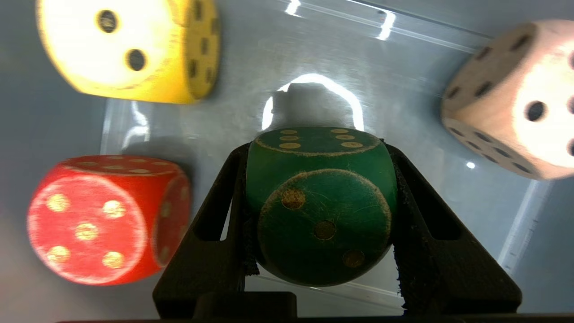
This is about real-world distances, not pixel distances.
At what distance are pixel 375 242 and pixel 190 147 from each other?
0.378 feet

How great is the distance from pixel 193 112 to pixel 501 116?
5.47 inches

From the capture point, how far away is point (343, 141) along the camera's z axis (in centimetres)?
9.8

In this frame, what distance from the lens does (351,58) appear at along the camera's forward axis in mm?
144

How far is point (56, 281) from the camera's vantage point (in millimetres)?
148

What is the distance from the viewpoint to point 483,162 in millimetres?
155

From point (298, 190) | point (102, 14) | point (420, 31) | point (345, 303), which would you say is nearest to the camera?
point (298, 190)

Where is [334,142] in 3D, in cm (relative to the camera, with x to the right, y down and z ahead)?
(1.5, -0.6, 9.4)

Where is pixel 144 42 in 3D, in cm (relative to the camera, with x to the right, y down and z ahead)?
(-4.9, -4.1, 9.9)

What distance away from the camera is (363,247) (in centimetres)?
7.9

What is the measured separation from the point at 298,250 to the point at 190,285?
0.03 meters

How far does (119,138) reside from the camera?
0.16m

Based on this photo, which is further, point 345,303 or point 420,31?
point 345,303

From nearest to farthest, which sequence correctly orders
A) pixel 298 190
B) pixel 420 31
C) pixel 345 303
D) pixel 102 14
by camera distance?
pixel 298 190, pixel 102 14, pixel 420 31, pixel 345 303

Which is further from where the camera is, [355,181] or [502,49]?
[502,49]

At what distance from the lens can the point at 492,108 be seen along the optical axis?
0.11 m

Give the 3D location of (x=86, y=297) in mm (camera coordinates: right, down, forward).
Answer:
(-109, 73, 155)

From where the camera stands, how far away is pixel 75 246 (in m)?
0.12

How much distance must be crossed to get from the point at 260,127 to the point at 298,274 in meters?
0.09

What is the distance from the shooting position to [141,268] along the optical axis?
12.1 centimetres

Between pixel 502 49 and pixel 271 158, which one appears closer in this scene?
pixel 271 158

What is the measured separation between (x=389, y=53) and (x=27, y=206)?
0.19 metres
